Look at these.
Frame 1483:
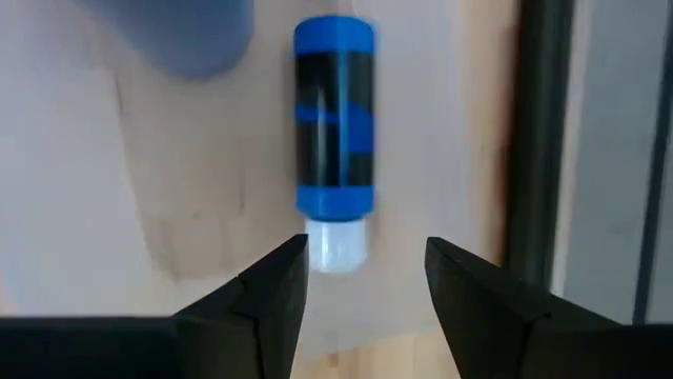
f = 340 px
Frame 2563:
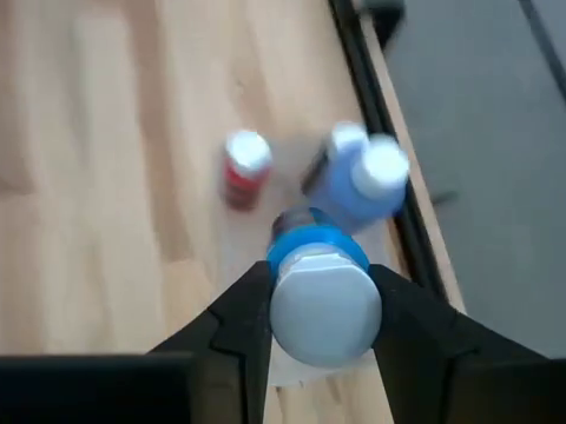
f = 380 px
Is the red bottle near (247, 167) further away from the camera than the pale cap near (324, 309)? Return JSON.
{"answer": true}

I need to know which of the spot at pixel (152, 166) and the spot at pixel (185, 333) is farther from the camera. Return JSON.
{"answer": "spot at pixel (152, 166)"}

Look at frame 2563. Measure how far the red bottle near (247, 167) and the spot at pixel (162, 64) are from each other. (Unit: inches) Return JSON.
{"answer_in": 7.9}

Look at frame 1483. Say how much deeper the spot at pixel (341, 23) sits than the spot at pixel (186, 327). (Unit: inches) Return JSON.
{"answer_in": 3.4}

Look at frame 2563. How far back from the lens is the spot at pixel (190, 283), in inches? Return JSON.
{"answer_in": 13.3}

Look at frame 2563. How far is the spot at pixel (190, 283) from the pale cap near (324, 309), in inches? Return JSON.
{"answer_in": 10.5}

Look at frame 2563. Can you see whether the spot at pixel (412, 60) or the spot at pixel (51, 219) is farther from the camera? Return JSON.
{"answer": "spot at pixel (412, 60)"}

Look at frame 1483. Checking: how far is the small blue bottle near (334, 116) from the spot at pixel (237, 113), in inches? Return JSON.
{"answer_in": 2.0}

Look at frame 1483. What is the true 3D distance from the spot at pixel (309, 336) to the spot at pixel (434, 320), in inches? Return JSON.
{"answer_in": 2.8}

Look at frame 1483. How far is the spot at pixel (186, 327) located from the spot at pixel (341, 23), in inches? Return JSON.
{"answer_in": 4.6}

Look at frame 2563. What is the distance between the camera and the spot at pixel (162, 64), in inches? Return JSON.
{"answer_in": 15.6}

